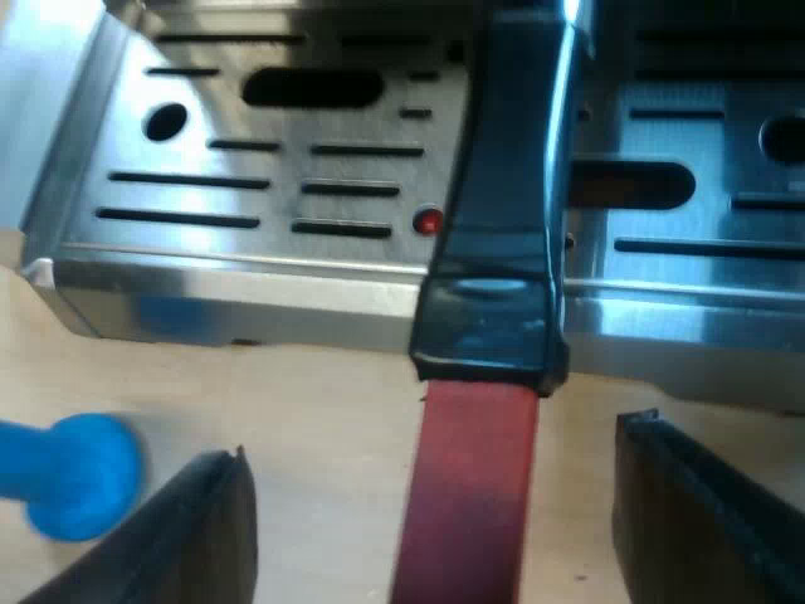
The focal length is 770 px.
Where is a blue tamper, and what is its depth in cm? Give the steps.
Position in the image: (76, 476)
Endpoints: (73, 414), (73, 541)
Size in the image = 541 - 414 = 127 px
True size ≈ 4.9 cm
Depth = focal length · true size / size in the image = 770 · 4.9 / 127 = 29.7 cm
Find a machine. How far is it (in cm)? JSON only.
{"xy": [252, 214], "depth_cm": 27.4}
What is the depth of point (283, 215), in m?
0.271
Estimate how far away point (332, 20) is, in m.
0.296
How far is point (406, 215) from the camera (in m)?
0.260
